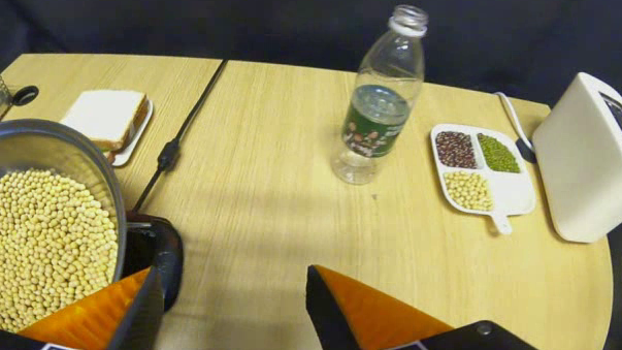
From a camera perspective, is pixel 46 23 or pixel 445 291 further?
pixel 46 23

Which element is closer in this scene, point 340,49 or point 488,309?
point 488,309

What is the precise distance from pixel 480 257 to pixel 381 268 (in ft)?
0.355

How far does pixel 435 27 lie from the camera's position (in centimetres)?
48.4

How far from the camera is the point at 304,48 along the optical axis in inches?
20.99

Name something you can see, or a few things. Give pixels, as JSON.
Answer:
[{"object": "bean tray", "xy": [480, 166]}, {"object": "water bottle", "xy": [381, 99]}, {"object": "power cord", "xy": [179, 130]}]

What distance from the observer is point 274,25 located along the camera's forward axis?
491 millimetres

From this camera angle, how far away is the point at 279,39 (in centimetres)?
51.7

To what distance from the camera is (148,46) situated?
50.6cm

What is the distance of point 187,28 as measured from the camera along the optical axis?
48.3 centimetres

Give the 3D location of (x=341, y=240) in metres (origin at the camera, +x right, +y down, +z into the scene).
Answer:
(0.028, 0.061, 0.284)

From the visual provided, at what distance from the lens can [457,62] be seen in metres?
0.539

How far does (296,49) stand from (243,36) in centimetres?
9.0

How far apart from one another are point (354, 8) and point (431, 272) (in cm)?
42.1

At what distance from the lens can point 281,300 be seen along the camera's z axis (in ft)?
0.797

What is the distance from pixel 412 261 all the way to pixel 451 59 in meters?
0.430

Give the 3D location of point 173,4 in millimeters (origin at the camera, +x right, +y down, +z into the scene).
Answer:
(-200, -306, 440)
